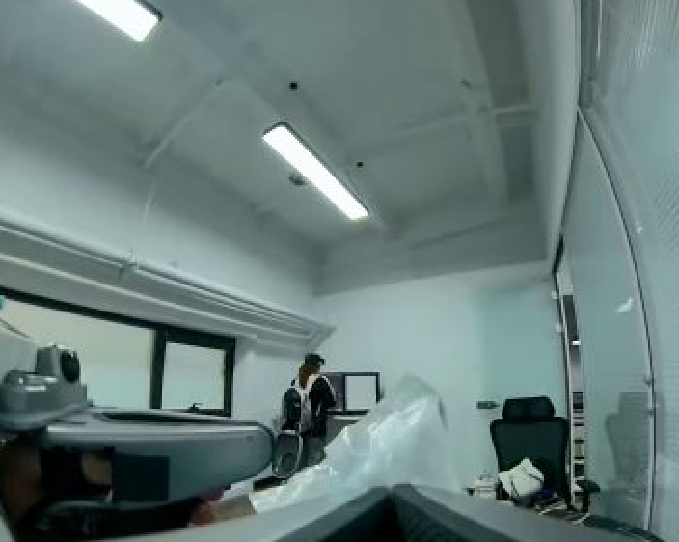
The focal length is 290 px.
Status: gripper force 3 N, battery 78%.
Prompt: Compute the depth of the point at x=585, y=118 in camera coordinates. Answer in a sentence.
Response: Along the camera's viewing axis, the point at x=585, y=118 is 1.0 m out.

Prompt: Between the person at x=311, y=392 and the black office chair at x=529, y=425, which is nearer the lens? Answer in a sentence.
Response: Between the black office chair at x=529, y=425 and the person at x=311, y=392, the lens is nearest to the black office chair.

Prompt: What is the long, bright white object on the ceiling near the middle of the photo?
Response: A ceiling light

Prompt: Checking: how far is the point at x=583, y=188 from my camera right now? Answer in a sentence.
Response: The camera depth at the point at x=583, y=188 is 1.2 m.

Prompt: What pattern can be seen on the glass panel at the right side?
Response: Fine thin lines

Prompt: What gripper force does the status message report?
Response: The gripper force is 3 N.

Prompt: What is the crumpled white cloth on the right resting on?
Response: A black office chair

